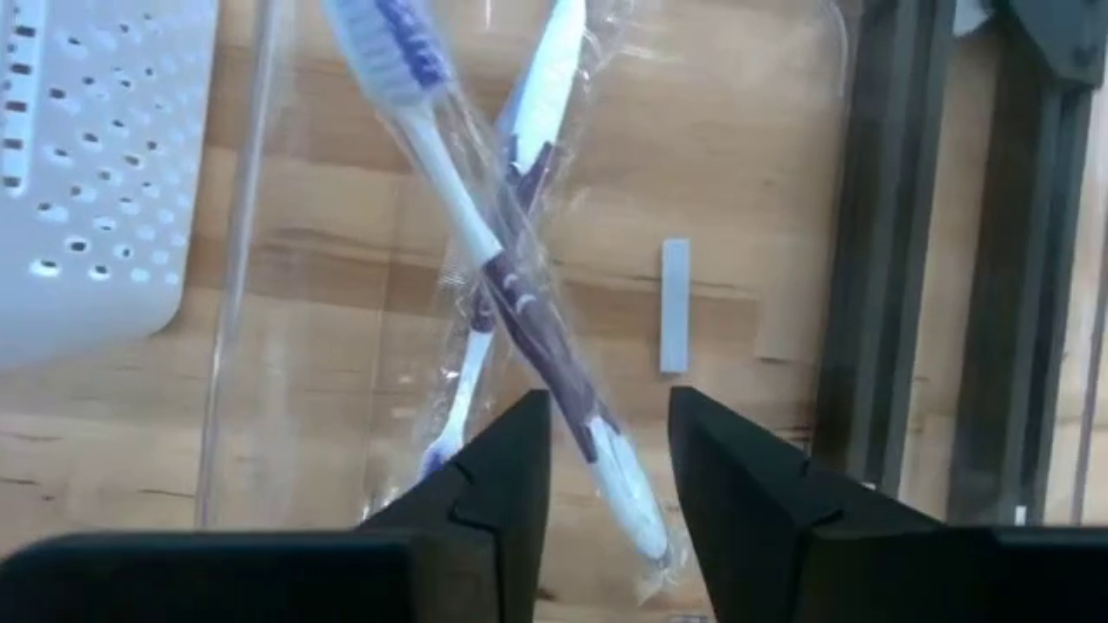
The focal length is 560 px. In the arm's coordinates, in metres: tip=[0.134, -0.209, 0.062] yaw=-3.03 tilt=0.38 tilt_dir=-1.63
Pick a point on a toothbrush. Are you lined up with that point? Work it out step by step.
Toothbrush: at (532, 115)
Where the gripper would land: (583, 371)
Offset right in the image ≈ -0.017 m
Offset up in the image ≈ 0.081 m
Image right, in the arm's axes = (cos(yaw), sin(yaw)) = (cos(-3.03), sin(-3.03)) = (-0.994, -0.111)
Image up, in the arm's axes = (-sin(yaw), cos(yaw)) = (0.111, -0.994)
Move = offset right · image right + offset up · image up = -0.017 · (-0.994, -0.111) + 0.081 · (0.111, -0.994) = (0.026, -0.079) m
Target = tip + move = (0.134, -0.209) + (0.026, -0.079) = (0.160, -0.288) m
Length of the move = √(0.026² + (-0.079)²) = 0.083 m
Lined up (within 0.02 m)? 0.083 ≥ 0.02, so no
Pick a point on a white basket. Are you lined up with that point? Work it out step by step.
White basket: at (151, 37)
Where the gripper would land: (583, 371)
Offset right in the image ≈ -0.110 m
Offset up in the image ≈ 0.086 m
Image right, in the arm's axes = (cos(yaw), sin(yaw)) = (cos(-3.03), sin(-3.03)) = (-0.994, -0.111)
Image up, in the arm's axes = (-sin(yaw), cos(yaw)) = (0.111, -0.994)
Move = offset right · image right + offset up · image up = -0.110 · (-0.994, -0.111) + 0.086 · (0.111, -0.994) = (0.119, -0.073) m
Target = tip + move = (0.134, -0.209) + (0.119, -0.073) = (0.253, -0.282) m
Length of the move = √(0.119² + (-0.073)²) = 0.140 m
Lined up (within 0.02 m)? 0.140 ≥ 0.02, so no
